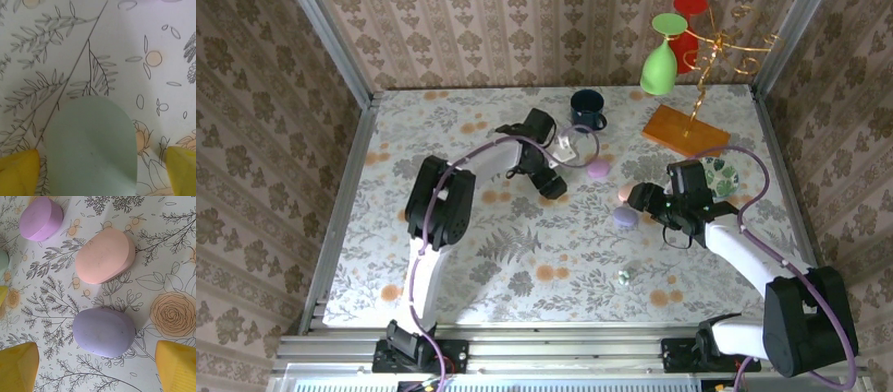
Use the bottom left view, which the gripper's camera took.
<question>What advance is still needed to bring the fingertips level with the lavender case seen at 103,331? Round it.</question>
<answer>approx. 5 cm</answer>
